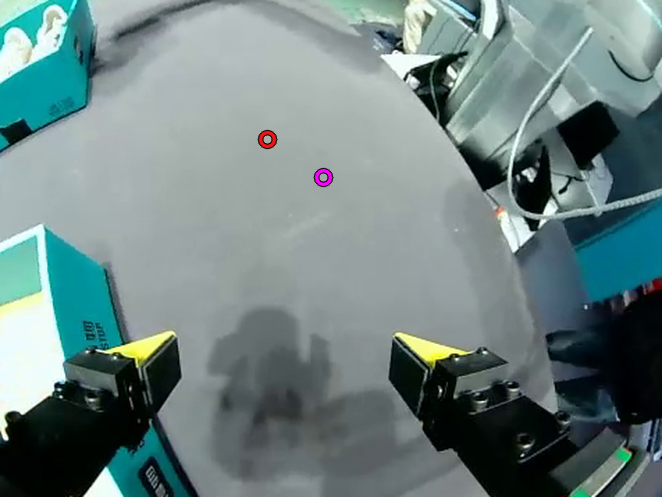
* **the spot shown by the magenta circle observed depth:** 412 mm
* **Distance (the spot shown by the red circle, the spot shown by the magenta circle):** 101 mm
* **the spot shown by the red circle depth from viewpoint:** 408 mm
